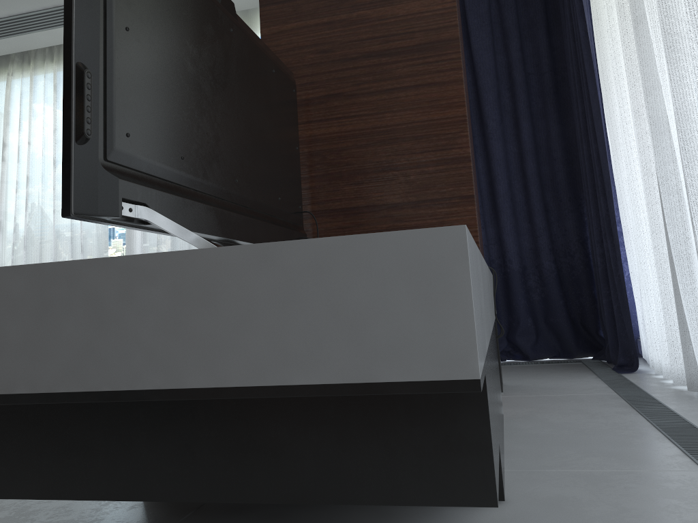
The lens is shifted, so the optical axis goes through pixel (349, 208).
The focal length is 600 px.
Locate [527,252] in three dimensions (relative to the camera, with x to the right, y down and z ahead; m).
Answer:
(1.11, 0.28, 3.74)

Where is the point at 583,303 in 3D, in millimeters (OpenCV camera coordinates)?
(1396, 569, 3580)

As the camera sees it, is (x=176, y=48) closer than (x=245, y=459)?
No

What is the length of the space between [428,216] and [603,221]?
1424mm

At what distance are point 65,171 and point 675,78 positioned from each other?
1834 mm

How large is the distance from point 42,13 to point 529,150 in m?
3.46

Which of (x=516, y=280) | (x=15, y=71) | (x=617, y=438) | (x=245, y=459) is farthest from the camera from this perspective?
(x=15, y=71)

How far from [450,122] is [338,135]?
427 millimetres

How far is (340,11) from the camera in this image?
2.39 meters

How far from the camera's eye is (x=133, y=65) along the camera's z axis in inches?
46.4

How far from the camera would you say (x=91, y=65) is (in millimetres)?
1077

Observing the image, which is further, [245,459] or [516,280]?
[516,280]

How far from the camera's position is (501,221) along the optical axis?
147 inches

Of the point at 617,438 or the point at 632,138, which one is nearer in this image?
the point at 617,438

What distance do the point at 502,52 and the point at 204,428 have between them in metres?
3.50

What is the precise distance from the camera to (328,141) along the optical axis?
91.7 inches

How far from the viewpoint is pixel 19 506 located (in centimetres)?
139

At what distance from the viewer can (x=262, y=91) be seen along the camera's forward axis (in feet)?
6.09

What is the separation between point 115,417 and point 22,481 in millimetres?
214

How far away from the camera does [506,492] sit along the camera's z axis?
4.18ft

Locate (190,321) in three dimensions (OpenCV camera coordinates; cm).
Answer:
(-22, 16, 82)

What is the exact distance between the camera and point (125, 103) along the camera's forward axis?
3.73 ft

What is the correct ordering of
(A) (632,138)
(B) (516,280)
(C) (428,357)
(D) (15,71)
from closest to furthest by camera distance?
(C) (428,357) → (A) (632,138) → (B) (516,280) → (D) (15,71)
